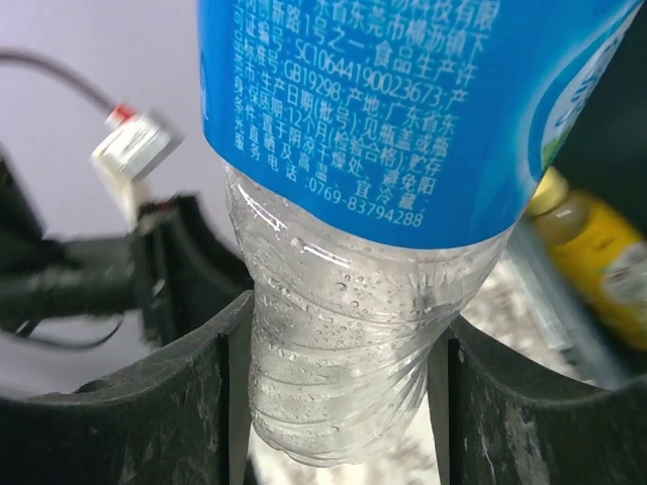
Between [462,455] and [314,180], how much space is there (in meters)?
0.062

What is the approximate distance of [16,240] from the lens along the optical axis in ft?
0.912

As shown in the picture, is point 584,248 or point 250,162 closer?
point 250,162

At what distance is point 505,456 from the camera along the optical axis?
0.059m

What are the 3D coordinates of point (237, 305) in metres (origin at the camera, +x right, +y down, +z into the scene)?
(-0.025, 0.018, 0.129)

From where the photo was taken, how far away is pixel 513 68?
0.200ft

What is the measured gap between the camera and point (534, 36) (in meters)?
0.058

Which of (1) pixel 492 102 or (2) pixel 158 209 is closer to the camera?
(1) pixel 492 102

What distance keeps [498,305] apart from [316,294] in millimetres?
503

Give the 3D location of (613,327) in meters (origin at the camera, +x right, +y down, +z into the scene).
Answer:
(0.248, 0.073, 0.353)

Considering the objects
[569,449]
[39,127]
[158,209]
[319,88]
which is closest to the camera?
[569,449]

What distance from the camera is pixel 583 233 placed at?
29.8 cm

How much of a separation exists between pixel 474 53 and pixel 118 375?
0.263 feet

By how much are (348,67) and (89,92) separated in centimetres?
59.6

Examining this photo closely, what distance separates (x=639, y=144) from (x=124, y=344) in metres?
0.813

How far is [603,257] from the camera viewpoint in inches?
11.88

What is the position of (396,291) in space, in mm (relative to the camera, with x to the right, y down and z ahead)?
(16, 11, 96)

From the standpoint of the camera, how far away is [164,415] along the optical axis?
7.2cm

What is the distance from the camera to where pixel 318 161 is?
0.078 m

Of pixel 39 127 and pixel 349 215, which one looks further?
pixel 39 127

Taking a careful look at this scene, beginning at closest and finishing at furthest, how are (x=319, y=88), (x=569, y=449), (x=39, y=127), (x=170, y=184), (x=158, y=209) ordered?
(x=569, y=449) → (x=319, y=88) → (x=158, y=209) → (x=39, y=127) → (x=170, y=184)

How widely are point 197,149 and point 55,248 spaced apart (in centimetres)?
37.0

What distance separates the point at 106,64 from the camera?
552 millimetres
